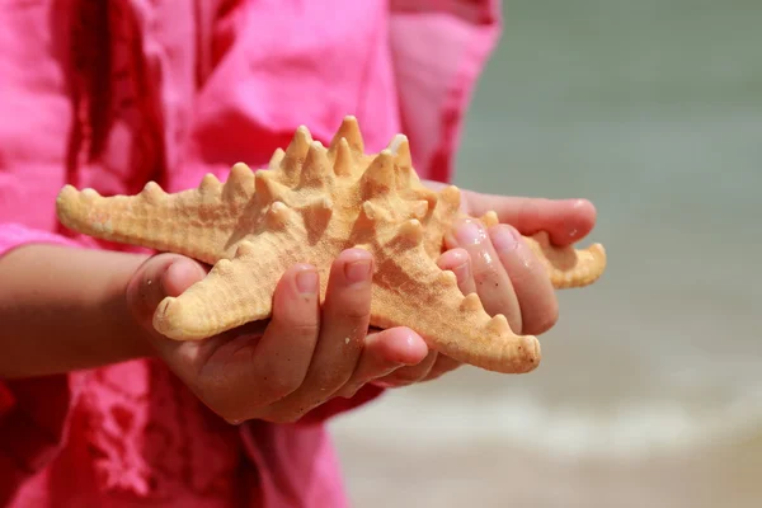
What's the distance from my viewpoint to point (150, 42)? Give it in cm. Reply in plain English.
It's about 53.5 cm away.
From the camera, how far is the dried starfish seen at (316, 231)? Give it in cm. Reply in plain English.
Roughly 42.9 cm.
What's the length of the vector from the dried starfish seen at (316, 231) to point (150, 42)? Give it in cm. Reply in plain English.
Straight line: 15.4 cm.
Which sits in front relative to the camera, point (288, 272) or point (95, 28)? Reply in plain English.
Point (288, 272) is closest.
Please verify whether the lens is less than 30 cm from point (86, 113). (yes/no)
No.
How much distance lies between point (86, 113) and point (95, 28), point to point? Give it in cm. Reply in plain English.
The distance is about 3.9 cm.
